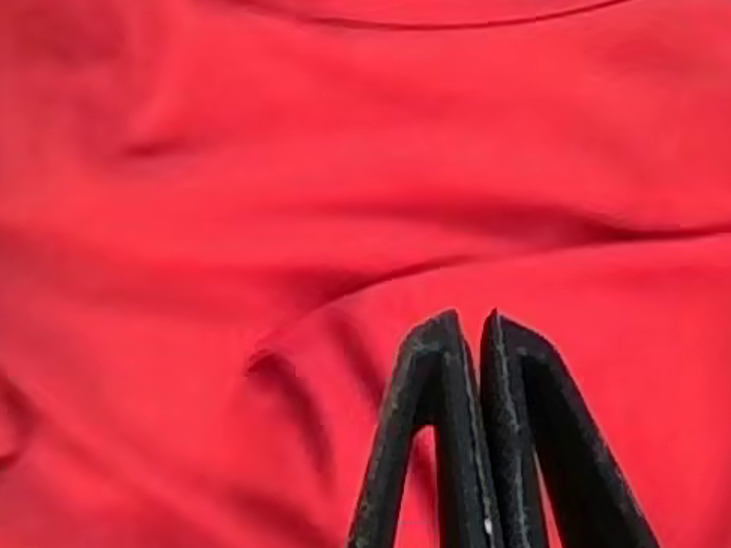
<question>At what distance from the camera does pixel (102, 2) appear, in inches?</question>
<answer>10.1 in.</answer>
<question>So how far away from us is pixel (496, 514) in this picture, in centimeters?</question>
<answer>9.3 cm.</answer>
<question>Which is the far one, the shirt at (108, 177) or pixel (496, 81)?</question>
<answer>The shirt at (108, 177).</answer>
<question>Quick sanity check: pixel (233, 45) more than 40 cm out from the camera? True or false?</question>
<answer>False.</answer>
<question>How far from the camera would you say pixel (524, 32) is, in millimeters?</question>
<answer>214 mm.</answer>
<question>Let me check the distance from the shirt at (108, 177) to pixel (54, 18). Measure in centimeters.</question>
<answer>4.6 cm.</answer>
